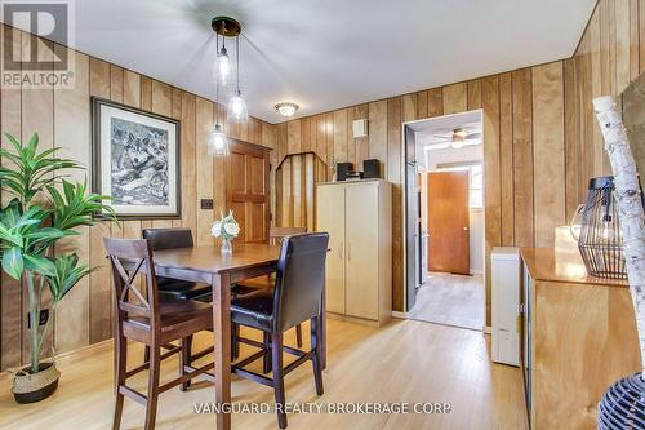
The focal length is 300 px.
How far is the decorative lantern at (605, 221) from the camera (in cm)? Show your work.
Edge pixels: (591, 178), (604, 278)
True span ≈ 38.5 cm
Span in the image = √((604 - 591)² + (278 - 178)²) = 101 px
Distance from the camera = focal length × true span / span in the image = 300 × 38.5 / 101 = 114.4 cm
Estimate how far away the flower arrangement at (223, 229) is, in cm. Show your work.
Edge pixels: (213, 222), (232, 251)
True span ≈ 26.0 cm
Span in the image = √((232 - 213)² + (251 - 222)²) = 35 px
Distance from the camera = focal length × true span / span in the image = 300 × 26.0 / 35 = 222.9 cm
